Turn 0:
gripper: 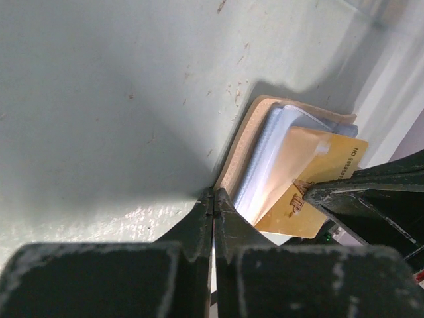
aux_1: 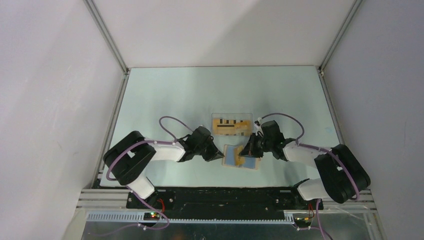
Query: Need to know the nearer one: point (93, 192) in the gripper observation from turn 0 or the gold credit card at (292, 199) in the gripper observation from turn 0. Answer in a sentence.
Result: Pretty sure it's point (93, 192) in the gripper observation from turn 0.
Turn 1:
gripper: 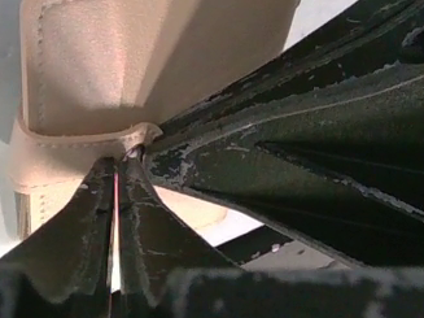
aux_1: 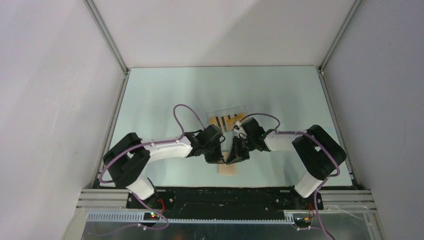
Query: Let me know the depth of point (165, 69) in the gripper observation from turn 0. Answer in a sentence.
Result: That's 3.6 inches.
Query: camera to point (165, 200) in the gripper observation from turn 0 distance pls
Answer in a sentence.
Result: It's roughly 5.0 inches from the lens.
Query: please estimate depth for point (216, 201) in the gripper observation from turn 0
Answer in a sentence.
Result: Point (216, 201) in the gripper observation from turn 0 sits about 4.9 inches away.
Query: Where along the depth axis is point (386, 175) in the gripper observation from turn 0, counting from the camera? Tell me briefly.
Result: Maybe 7.2 inches.
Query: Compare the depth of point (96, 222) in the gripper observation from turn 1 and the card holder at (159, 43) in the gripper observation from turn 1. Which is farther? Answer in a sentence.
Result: The card holder at (159, 43) in the gripper observation from turn 1 is the farther one.
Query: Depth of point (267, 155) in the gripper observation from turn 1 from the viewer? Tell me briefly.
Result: Maybe 5.5 inches.
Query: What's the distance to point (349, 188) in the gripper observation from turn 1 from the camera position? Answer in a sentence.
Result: It's roughly 5.5 inches from the lens.
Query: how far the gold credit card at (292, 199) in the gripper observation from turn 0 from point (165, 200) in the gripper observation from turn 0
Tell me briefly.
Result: Approximately 3.9 inches.
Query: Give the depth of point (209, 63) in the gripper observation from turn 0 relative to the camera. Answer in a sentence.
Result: I'd say 4.0 inches.
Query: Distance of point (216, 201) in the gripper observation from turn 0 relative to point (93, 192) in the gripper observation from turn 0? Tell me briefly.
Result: Roughly 2.0 inches in a straight line.
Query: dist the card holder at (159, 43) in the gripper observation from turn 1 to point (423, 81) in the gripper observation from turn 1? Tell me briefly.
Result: 2.3 inches or so.
